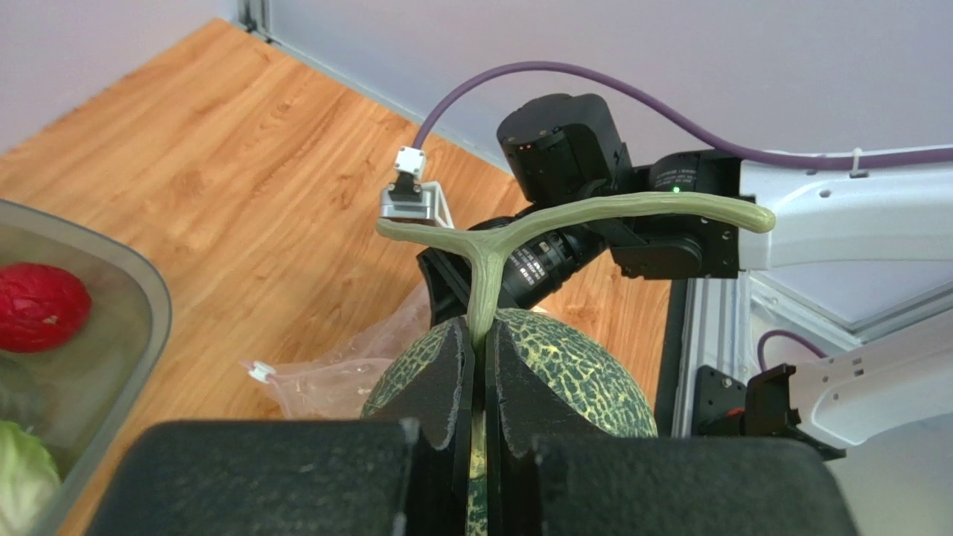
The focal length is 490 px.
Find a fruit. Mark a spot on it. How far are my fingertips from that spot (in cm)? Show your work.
Where the fingertips would meet: at (480, 334), depth ≈ 14.9 cm
Fruit: at (45, 296), depth ≈ 34.8 cm
Ahead = object depth - fingertip depth = 34.8 - 14.9 = 19.9 cm
Right of the fingertips ≈ -31.8 cm
Down from the fingertips ≈ -0.2 cm
Total distance = sqrt(ahead^2 + right^2 + down^2) = sqrt(19.9^2 + (-31.8)^2 + (-0.2)^2) = 37.5 cm
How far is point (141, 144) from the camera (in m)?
0.50
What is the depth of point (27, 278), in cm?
34.6
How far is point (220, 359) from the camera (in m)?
0.42
